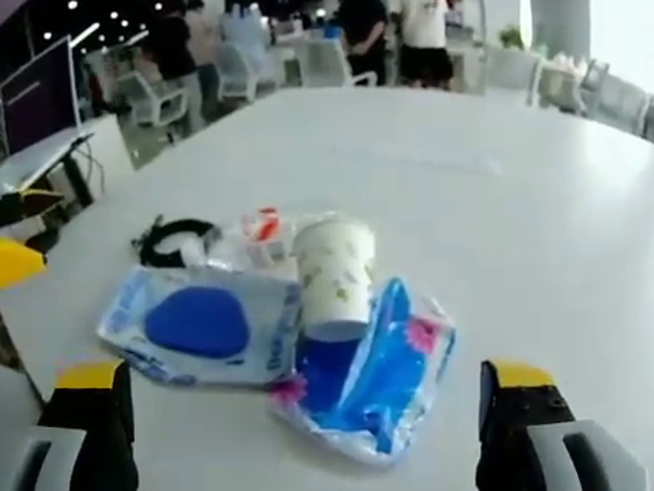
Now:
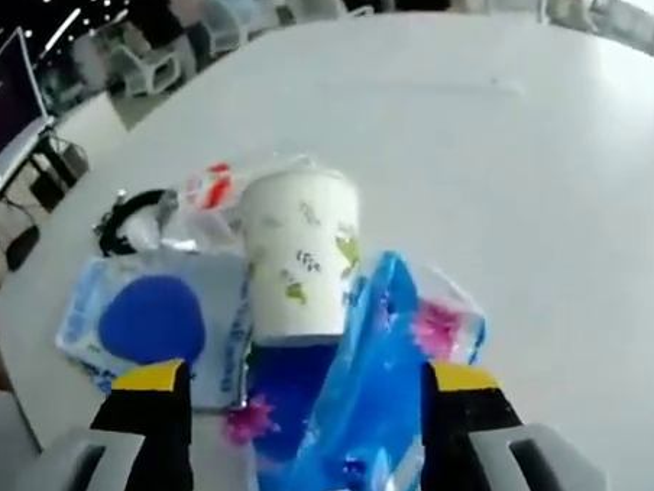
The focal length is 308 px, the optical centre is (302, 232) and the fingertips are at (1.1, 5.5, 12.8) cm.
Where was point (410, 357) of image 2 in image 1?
[403, 351]
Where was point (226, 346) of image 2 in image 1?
[273, 338]
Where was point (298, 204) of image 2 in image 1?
[344, 242]
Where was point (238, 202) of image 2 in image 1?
[292, 236]
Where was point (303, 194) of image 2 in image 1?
[347, 236]
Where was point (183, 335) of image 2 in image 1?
[229, 332]
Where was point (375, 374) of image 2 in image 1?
[383, 360]
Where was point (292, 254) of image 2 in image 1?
[341, 271]
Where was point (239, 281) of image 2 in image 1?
[283, 295]
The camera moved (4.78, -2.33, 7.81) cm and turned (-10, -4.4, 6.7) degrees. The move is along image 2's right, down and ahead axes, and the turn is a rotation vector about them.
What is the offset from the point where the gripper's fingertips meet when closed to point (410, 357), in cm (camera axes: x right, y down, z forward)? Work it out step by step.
Match in image 1: (403, 351)
Lens distortion: large, but it mostly cancels out here
Without the rotation = (403, 351) rotated by (10, 4.4, -6.7) degrees = (434, 282)
Parallax in y = 282 - 357 = -75 px
Pixels from centre = 282 - 232 = 50 px
Depth = (focal length × move down - pixels from centre × move ahead) / parallax = (308 × (-2.33) - 50 × 7.81) / (-75) = (-717.64 - 390.5) / (-75) = -1108.14 / (-75) = 14.8 cm
Right of the camera ≈ 5.8 cm
Down from the camera ≈ 6.7 cm
From the fingertips = (right, down, depth) - fingertips = (5.8, 6.7, 14.8) - (1.1, 5.5, 12.8) = (4.7, 1.2, 2.0) cm
If I closed now, would that point be between the fingertips? no
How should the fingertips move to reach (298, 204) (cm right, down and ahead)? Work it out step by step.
Match in image 1: (344, 242)
Lens distortion: small
Without the rotation = (344, 242) rotated by (10, 4.4, -6.7) degrees = (367, 181)
Parallax in x = 367 - 298 = 69 px
Pixels from centre = 367 - 302 = 65 px
Depth = (focal length × move right - pixels from centre × move ahead) / parallax = (308 × 4.78 - 65 × 7.81) / 69 = (1472.24 - 507.65) / 69 = 964.59 / 69 = 14.0 cm
Right of the camera = (x - centre x) × depth / focal length = (298 - 302) × 14.0 / 308 = -0.2 cm
Down from the camera = (y - centre y) × depth / focal length = (204 - 232) × 14.0 / 308 = -1.3 cm
From the fingertips = (right, down, depth) - fingertips = (-0.2, -1.3, 14.0) - (1.1, 5.5, 12.8) = (-1.3, -6.8, 1.2) cm
If I closed now, would that point be between the fingertips? no
